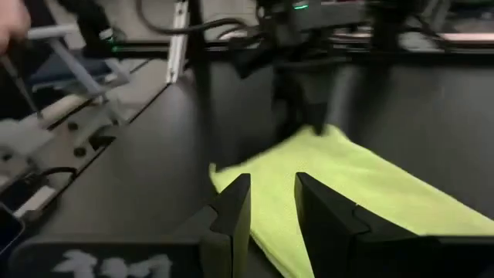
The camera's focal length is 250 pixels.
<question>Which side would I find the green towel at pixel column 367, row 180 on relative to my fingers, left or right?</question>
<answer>right</answer>
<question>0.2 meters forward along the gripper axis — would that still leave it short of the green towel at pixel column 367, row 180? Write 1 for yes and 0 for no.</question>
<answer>0</answer>
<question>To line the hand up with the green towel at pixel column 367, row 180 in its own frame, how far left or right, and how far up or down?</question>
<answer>0.100 meters right, 0.059 meters down</answer>
